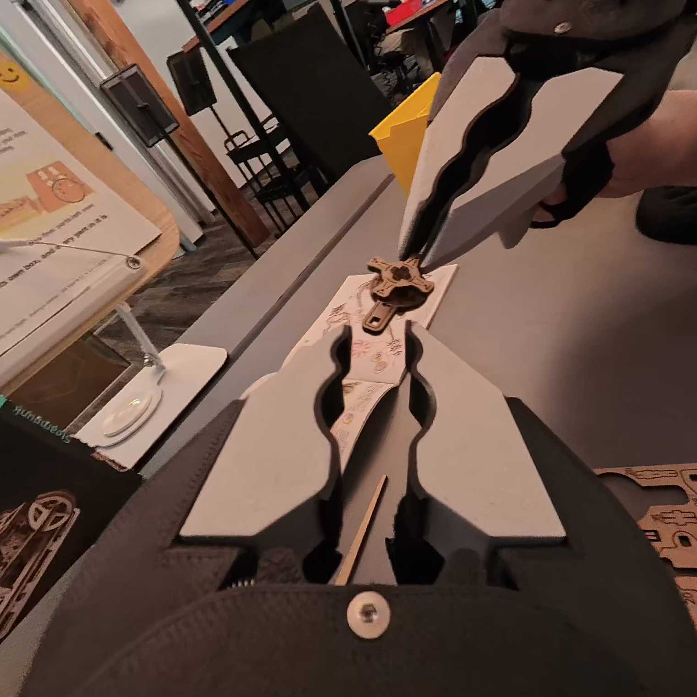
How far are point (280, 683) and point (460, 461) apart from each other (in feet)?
0.155

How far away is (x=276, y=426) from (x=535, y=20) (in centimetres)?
19.8

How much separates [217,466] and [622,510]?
0.079 m

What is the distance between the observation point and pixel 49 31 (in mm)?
3662

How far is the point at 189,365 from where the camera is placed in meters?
0.478

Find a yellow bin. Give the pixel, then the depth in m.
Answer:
(405,135), 0.451 m

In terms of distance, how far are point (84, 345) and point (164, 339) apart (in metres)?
0.444

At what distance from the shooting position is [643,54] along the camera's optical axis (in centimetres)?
13.3

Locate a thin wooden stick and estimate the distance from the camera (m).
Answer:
[365,528], 0.211 m

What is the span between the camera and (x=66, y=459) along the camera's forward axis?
0.277 m

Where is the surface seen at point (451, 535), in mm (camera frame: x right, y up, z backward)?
(19, -35, -66)

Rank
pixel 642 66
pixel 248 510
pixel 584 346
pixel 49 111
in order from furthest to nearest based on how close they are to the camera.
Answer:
pixel 49 111, pixel 584 346, pixel 642 66, pixel 248 510

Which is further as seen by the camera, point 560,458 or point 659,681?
point 560,458

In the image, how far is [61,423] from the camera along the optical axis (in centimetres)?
234.8

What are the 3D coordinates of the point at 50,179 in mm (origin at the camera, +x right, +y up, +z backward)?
(-255, 145, -350)

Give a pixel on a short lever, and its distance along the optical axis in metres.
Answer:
[378,317], 0.142 metres

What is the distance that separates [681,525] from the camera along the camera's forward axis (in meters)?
0.143

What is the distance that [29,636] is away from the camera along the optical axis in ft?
0.826

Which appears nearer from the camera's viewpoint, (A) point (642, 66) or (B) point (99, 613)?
(B) point (99, 613)

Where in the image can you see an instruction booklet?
[436, 296]

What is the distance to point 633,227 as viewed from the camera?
0.939ft
